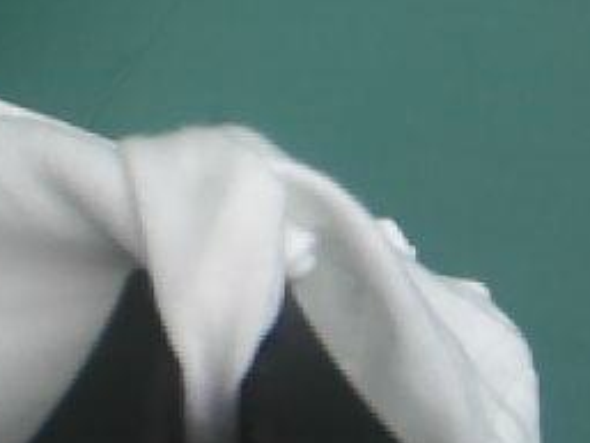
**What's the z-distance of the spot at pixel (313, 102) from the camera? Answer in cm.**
Estimated at 23.6 cm.

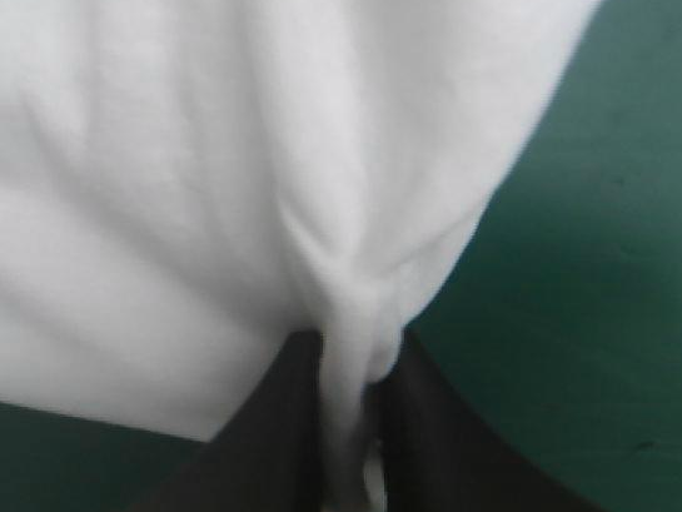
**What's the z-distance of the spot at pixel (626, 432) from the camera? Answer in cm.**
Estimated at 12.4 cm.

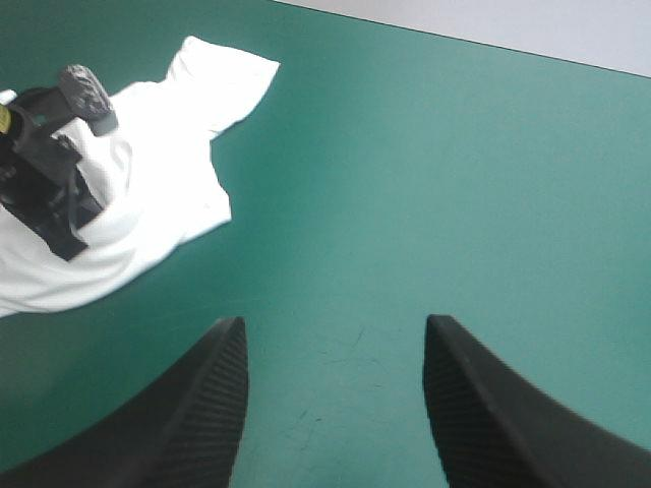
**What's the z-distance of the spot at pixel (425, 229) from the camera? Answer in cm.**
Estimated at 51.4 cm.

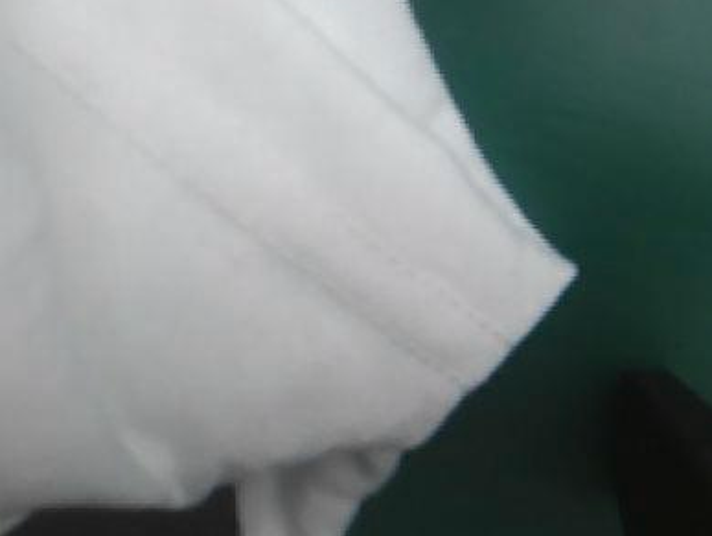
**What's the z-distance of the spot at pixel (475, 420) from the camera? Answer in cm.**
Estimated at 12.0 cm.

